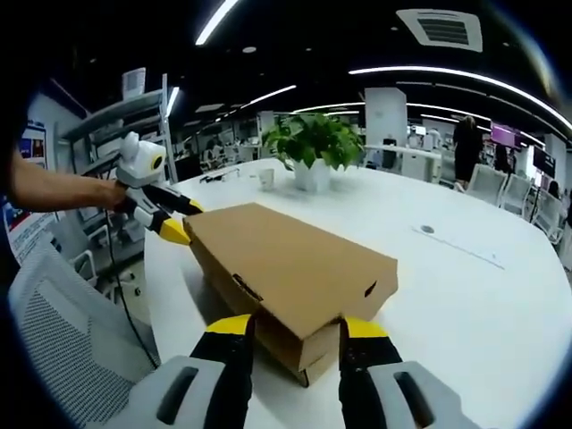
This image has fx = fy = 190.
The direct distance between the surface at (x=298, y=175) and the shoe box at (x=286, y=264) works out to 61.6cm.
Of the small white cup at (x=266, y=178) and the shoe box at (x=286, y=264), the camera is closer to the shoe box.
Along the camera's viewing axis, the surface at (x=279, y=323) is 9.9cm out.
The surface at (x=298, y=175) is at a depth of 71.9cm.
The surface at (x=205, y=191) is at a depth of 90.0cm.
Along the camera's viewing axis, the surface at (x=290, y=208) is 58.2cm out.
Taking depth into account, the small white cup at (x=266, y=178) and the surface at (x=443, y=327) are 75.1cm apart.
